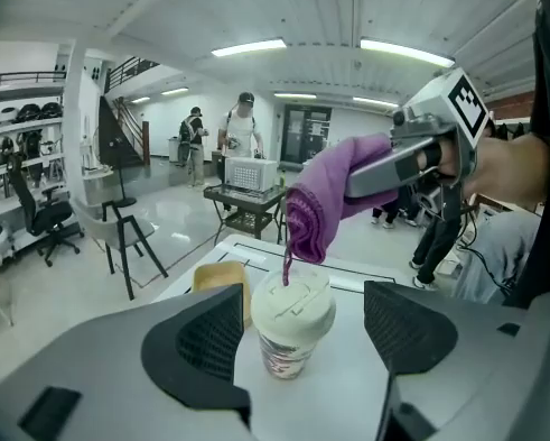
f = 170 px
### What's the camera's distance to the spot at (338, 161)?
0.13m

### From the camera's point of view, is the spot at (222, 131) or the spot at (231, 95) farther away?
the spot at (231, 95)

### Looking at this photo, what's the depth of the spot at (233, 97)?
4.15m

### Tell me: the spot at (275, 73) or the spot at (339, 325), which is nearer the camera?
the spot at (339, 325)

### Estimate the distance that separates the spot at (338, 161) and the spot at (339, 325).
0.36m

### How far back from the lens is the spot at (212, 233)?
2.19m

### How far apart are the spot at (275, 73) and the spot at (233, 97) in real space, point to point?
1.35m

